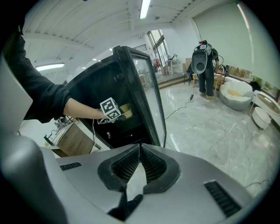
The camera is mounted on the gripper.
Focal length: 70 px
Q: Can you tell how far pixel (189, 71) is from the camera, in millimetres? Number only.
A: 1903
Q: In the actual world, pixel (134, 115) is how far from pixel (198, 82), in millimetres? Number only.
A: 3021
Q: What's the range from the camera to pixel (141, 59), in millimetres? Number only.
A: 370
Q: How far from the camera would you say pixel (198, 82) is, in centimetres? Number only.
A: 200.4
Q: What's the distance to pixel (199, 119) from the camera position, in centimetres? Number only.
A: 92.4
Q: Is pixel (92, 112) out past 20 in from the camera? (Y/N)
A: N
